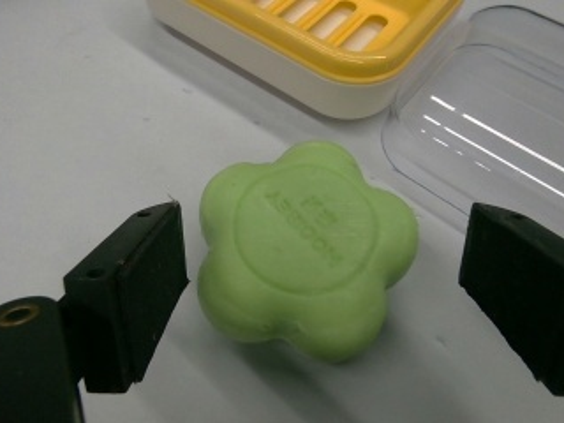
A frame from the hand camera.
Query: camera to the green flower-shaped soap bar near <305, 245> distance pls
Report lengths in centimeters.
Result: 10cm
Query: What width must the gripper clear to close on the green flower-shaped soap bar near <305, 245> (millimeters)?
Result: 58mm
